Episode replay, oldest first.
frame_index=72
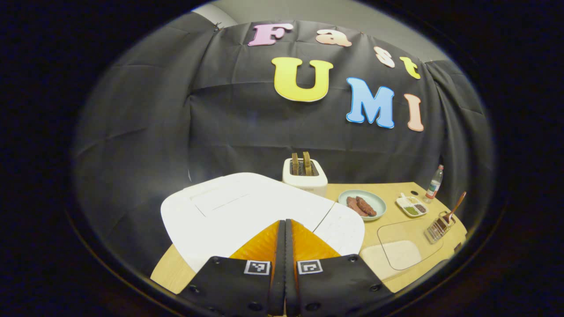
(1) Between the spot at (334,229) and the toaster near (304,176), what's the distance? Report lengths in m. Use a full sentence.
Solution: The distance of the spot at (334,229) from the toaster near (304,176) is about 0.275 m.
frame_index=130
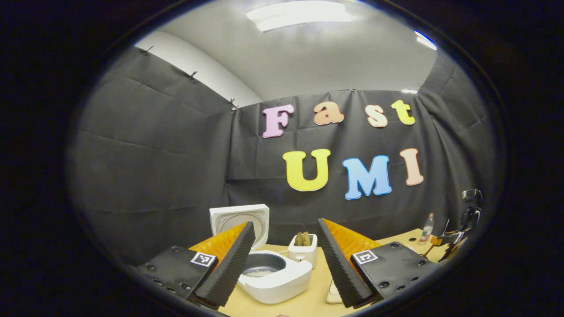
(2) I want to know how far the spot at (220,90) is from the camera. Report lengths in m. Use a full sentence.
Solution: From where the picture was taken, the spot at (220,90) is about 2.058 m away.
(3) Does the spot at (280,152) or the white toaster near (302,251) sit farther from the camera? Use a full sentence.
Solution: Comparing how far the spot at (280,152) and the white toaster near (302,251) are from the camera, the farther is the spot at (280,152).
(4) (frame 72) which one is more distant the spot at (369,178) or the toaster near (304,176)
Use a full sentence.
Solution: Comparing the toaster near (304,176) and the spot at (369,178), the more distant object is the spot at (369,178).
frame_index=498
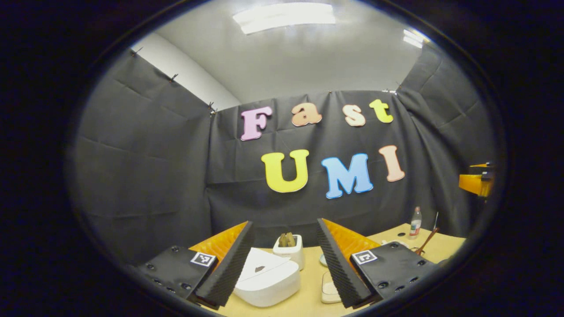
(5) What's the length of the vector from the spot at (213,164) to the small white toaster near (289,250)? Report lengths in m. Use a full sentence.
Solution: The vector from the spot at (213,164) to the small white toaster near (289,250) has a length of 1.072 m.
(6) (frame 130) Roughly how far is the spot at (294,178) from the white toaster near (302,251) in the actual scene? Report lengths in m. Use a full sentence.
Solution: Measured in 3D, the distance from the spot at (294,178) to the white toaster near (302,251) is 0.626 m.
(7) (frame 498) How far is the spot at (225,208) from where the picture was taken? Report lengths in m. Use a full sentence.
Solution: The distance between the lens and the spot at (225,208) is 1.060 m.
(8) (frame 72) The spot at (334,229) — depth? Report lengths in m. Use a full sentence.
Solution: The spot at (334,229) lies at roughly 0.161 m from the camera.
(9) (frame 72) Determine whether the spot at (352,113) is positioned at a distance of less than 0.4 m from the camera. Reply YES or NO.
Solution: NO.
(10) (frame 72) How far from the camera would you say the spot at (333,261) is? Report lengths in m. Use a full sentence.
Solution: Along the camera's viewing axis, the spot at (333,261) is 0.062 m out.
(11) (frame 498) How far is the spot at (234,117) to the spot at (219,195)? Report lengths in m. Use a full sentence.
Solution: Measured point to point, the spot at (234,117) and the spot at (219,195) are 0.913 m apart.
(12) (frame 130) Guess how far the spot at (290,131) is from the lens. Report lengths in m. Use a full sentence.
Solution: The spot at (290,131) appears at a camera distance of 1.219 m.
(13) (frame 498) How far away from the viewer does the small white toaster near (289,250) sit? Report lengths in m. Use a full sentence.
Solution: The range from the camera to the small white toaster near (289,250) is 0.545 m.
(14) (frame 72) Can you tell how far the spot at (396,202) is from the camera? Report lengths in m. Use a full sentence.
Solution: The estimated depth of the spot at (396,202) from the camera is 0.505 m.
